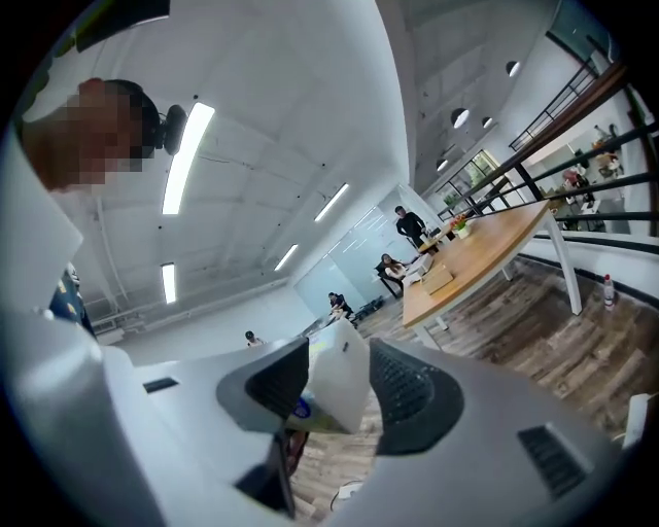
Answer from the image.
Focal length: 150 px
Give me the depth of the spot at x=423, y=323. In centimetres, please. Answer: approximately 67.7 centimetres
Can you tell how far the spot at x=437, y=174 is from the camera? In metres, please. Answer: approximately 5.261 metres
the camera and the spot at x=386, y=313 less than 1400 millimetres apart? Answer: no
